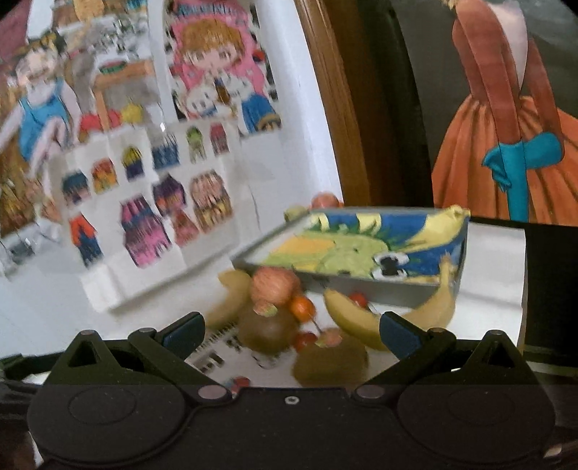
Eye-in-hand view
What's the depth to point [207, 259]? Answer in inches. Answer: around 19.3 inches
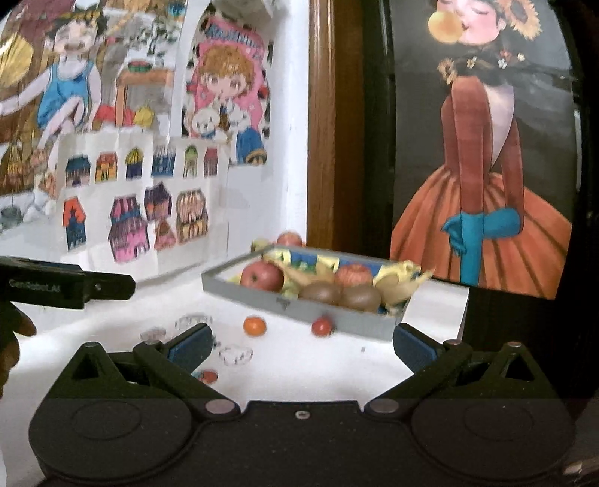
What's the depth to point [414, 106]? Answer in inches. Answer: around 28.0 inches
